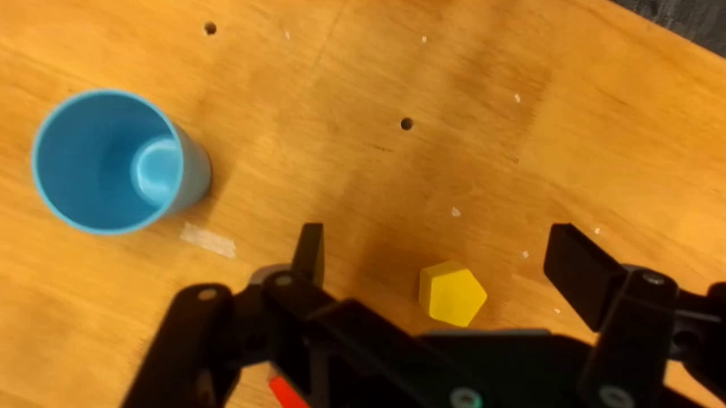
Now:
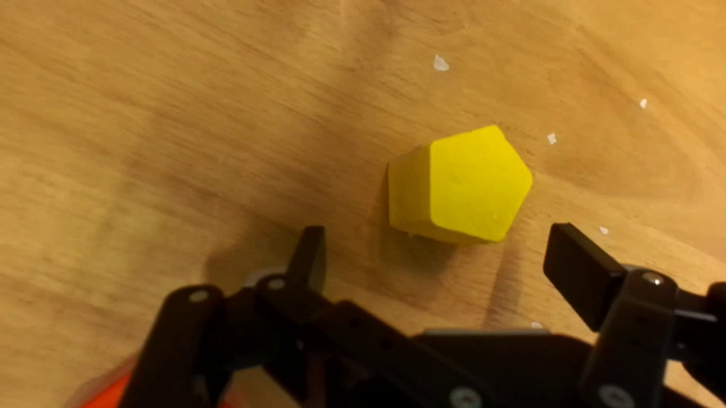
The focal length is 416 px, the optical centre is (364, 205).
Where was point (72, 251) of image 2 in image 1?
hidden
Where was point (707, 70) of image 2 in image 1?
[667, 205]
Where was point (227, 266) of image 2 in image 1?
hidden
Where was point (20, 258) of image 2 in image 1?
hidden
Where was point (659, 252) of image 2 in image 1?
hidden
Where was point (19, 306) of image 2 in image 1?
hidden
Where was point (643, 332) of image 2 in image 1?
on the gripper
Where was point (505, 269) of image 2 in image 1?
hidden
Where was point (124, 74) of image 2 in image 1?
[294, 226]
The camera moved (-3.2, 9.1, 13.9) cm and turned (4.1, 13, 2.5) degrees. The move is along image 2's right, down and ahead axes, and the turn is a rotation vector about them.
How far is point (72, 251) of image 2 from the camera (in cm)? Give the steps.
Same point in image 1: hidden, so can't triangulate
Depth: about 14.7 cm
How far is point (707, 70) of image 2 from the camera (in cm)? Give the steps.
Same point in image 1: (667, 205)
Lens distortion: small
Without the rotation = (667, 205) rotated by (-4.1, -13, -2.5) degrees = (542, 223)
Shift in x = 542 - 707 = -165 px
Pixels from centre = 542 - 364 = 178 px
Depth = (focal length * move right - pixels from centre * move ahead) / shift = (416 * (-3.2) - 178 * 13.9) / (-165) = (-1331.2 - 2474.2) / (-165) = -3805.4 / (-165) = 23.1 cm
